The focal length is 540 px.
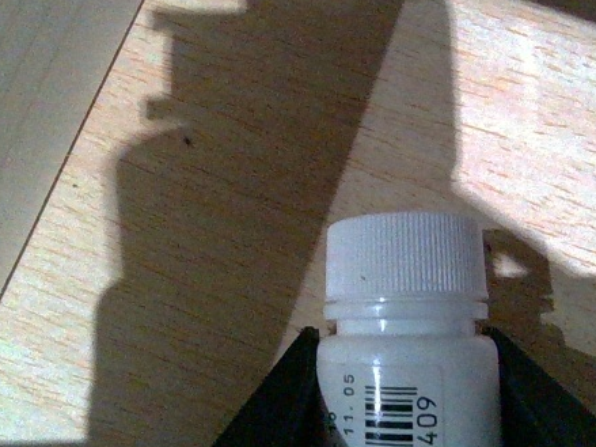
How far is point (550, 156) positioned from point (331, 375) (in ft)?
0.232

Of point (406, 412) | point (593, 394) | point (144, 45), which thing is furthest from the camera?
point (144, 45)

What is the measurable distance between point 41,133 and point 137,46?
31 mm

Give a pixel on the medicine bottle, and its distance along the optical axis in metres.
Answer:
(407,427), 0.076 metres

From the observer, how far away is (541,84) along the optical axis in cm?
11.8

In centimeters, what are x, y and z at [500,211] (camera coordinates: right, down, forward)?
(4.4, -0.3, 11.3)

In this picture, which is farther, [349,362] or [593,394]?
[593,394]

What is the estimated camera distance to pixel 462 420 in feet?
0.249

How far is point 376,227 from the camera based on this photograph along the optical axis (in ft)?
0.272

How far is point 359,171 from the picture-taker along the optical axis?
0.391ft

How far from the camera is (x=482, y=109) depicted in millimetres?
118

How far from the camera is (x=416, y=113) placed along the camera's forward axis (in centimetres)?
12.0

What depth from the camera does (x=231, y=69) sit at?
12.8cm

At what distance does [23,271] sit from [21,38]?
49 millimetres

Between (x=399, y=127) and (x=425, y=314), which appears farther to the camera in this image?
(x=399, y=127)

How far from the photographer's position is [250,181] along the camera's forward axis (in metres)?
0.122

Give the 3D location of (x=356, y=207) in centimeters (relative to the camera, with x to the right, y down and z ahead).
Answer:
(1.3, -0.4, 11.8)
